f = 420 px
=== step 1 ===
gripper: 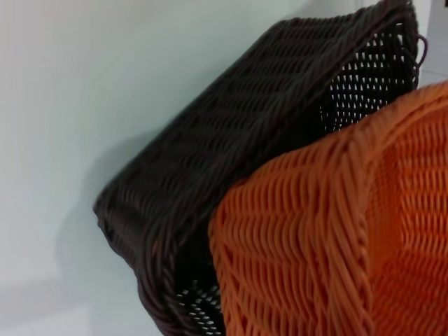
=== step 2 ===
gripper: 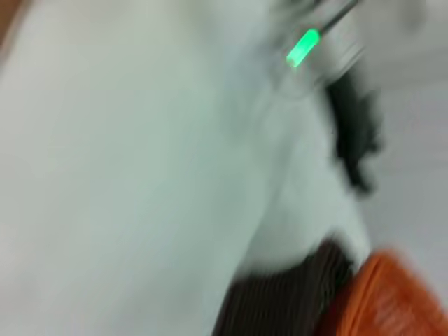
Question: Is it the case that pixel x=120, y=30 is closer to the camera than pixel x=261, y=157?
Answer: yes

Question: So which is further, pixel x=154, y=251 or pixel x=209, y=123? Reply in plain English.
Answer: Of pixel x=154, y=251 and pixel x=209, y=123, the camera is farther from pixel x=209, y=123.

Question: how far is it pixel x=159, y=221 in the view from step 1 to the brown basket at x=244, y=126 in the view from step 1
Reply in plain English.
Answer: The segment joining pixel x=159, y=221 in the view from step 1 and the brown basket at x=244, y=126 in the view from step 1 has a length of 3 inches.

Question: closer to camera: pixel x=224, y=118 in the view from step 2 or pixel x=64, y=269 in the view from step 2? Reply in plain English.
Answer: Comparing pixel x=224, y=118 in the view from step 2 with pixel x=64, y=269 in the view from step 2, the nearer to the camera is pixel x=64, y=269 in the view from step 2.

